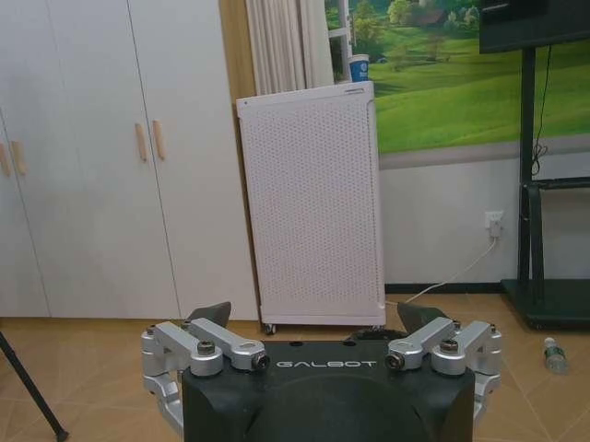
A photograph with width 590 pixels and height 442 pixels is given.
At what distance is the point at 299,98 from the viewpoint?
1427mm

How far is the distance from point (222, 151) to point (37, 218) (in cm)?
106.9

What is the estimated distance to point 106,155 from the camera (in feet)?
5.444

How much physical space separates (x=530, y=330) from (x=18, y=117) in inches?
98.41

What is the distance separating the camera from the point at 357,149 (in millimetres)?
1420

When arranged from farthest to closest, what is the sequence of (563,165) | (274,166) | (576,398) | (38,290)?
(38,290), (563,165), (274,166), (576,398)

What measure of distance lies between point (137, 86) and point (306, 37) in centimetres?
79.9

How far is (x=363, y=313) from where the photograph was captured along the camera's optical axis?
1558mm

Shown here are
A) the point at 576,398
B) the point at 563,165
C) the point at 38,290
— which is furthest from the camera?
the point at 38,290

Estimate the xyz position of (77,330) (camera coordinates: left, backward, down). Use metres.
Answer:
(1.154, -1.920, 0.551)

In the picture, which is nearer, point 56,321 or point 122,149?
point 122,149

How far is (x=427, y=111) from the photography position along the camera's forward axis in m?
1.776

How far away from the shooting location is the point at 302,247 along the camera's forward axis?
5.112ft

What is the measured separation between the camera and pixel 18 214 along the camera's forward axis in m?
1.846

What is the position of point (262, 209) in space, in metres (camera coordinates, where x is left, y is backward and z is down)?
(0.143, -1.566, -0.073)

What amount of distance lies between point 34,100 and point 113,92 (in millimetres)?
429

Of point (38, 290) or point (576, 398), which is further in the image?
point (38, 290)

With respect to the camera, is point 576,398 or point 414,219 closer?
point 576,398

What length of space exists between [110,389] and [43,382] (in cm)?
33.1

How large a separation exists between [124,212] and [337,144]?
3.396ft

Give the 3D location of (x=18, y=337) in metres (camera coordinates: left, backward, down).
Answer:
(1.459, -1.909, 0.586)

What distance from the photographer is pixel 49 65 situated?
1626mm

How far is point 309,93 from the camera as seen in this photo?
1.410 meters
